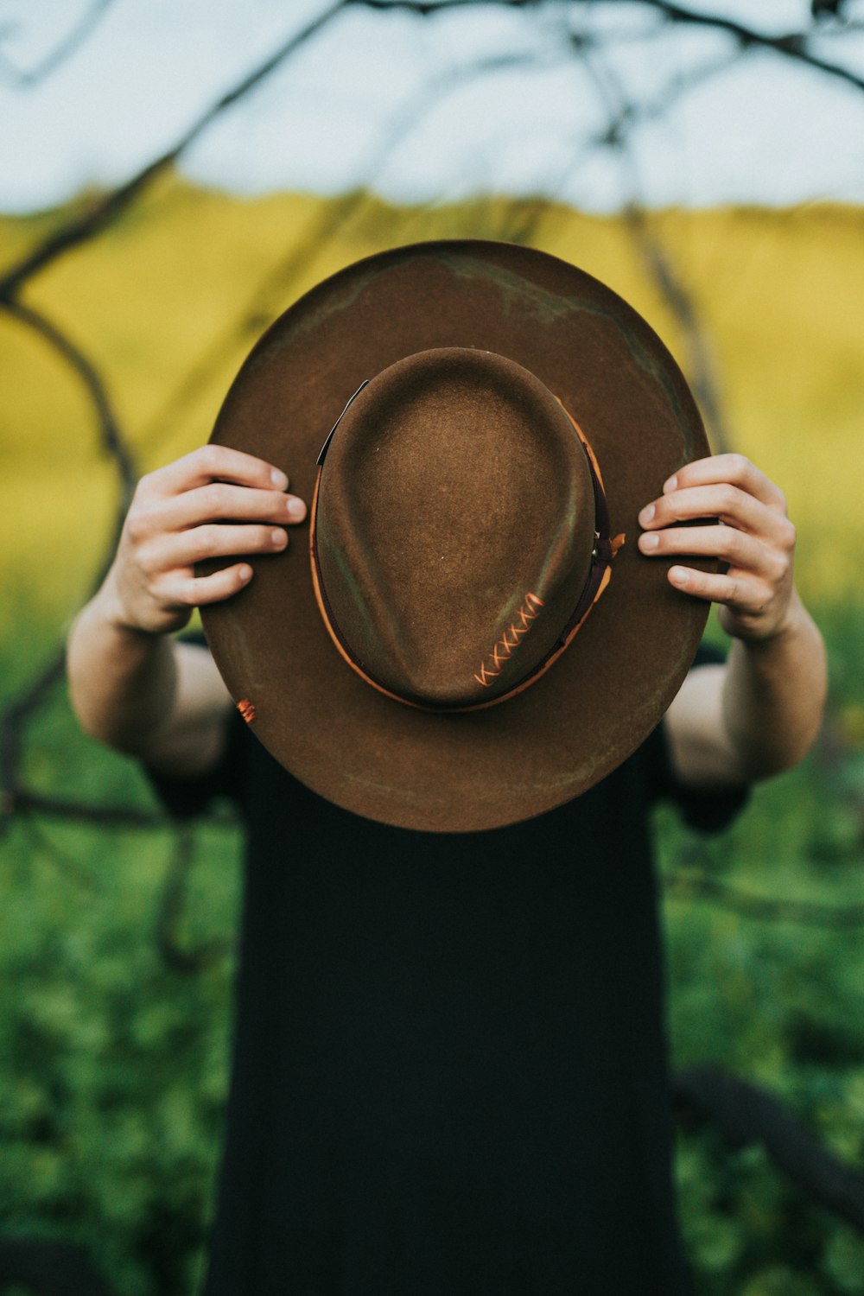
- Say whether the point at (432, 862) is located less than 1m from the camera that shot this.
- Yes.
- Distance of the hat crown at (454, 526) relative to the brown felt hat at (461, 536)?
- approx 0.007m
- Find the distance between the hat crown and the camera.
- It's about 0.613m away.
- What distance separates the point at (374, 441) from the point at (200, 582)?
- approx 0.138m
